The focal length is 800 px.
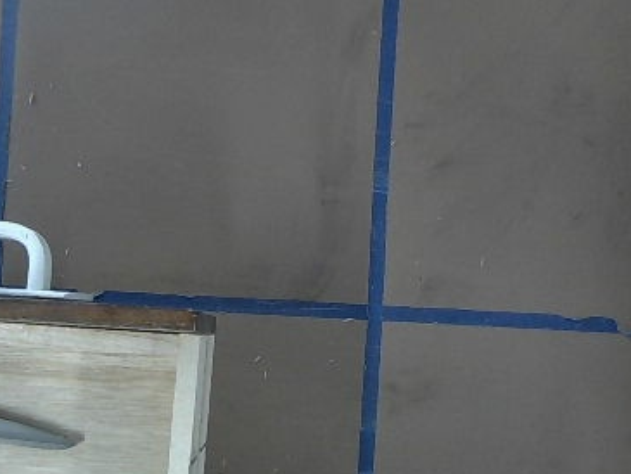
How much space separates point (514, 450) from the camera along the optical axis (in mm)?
509

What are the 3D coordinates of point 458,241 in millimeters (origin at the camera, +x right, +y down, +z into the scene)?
(91, 3, 513)

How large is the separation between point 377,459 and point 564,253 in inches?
6.93

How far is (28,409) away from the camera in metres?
0.38

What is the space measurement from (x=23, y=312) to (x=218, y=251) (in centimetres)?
19.0

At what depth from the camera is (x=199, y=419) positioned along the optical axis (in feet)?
1.17

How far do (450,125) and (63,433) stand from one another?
0.973 ft

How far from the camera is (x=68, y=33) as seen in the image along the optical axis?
0.51 m

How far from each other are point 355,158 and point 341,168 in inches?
0.43

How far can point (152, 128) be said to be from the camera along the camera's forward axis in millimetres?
511

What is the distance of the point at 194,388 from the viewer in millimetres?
340

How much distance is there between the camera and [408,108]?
515mm

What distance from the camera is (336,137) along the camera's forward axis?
1.683ft

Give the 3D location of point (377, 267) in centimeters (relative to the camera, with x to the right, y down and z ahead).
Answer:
(3.9, 1.9, 51.1)

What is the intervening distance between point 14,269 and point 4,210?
3.8cm

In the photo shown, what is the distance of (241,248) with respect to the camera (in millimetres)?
509

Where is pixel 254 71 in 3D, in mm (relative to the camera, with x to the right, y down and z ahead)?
(-39, -105, 513)

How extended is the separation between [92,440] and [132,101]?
8.87 inches
